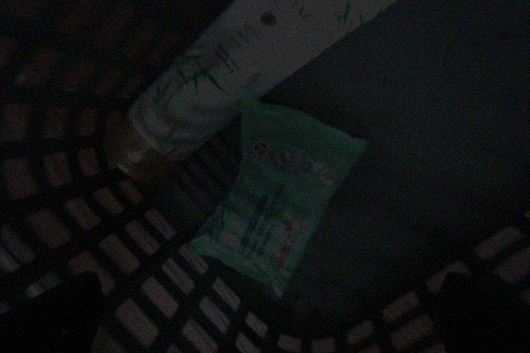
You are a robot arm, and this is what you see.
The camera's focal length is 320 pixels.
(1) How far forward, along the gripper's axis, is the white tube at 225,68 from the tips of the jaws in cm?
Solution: 12.4cm
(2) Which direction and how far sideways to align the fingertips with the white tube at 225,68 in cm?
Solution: Left by 2.3cm
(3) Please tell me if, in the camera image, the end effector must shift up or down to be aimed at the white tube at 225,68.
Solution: Up
